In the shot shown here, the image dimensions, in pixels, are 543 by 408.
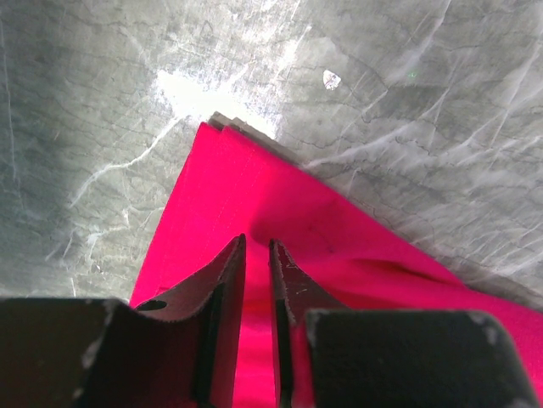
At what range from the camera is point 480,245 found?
0.15 m

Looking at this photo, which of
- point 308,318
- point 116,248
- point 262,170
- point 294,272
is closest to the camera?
point 308,318

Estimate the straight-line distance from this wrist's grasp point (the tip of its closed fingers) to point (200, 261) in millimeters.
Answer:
48

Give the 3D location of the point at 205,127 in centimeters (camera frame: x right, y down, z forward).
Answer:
(-2.9, -3.5, 14.7)

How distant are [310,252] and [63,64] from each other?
14.2cm

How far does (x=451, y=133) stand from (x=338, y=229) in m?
0.06

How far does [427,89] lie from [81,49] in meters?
0.14

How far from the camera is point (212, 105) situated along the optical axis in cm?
14.3

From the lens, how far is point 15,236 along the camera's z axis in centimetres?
21.2

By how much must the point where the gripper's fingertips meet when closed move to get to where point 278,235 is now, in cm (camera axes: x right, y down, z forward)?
(1.0, -0.3, 1.3)

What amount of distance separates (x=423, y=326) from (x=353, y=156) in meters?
0.12

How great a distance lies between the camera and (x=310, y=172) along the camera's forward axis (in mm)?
150

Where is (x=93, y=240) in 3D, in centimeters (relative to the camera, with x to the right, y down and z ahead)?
(-10.7, 2.1, 20.0)

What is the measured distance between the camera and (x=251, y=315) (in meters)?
0.19

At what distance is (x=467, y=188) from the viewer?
0.14 metres

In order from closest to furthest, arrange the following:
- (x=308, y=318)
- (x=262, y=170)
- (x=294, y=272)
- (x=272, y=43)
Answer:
(x=308, y=318) < (x=294, y=272) < (x=272, y=43) < (x=262, y=170)

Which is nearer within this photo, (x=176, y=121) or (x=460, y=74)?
(x=460, y=74)

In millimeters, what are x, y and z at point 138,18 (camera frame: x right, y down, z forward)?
(-52, -75, 131)

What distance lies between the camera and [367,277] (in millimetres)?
161

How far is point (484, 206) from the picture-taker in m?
0.14

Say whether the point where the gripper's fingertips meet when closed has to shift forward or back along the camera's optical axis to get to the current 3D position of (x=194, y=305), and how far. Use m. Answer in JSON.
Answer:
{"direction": "back", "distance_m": 0.074}

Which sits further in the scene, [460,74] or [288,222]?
[288,222]

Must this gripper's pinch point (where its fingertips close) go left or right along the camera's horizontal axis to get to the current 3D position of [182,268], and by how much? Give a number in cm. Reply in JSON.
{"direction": "left", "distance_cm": 4.4}

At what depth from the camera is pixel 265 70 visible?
0.13m

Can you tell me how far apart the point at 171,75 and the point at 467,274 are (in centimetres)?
16.6

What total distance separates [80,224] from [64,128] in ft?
0.20

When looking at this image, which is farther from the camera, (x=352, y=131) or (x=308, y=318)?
(x=352, y=131)
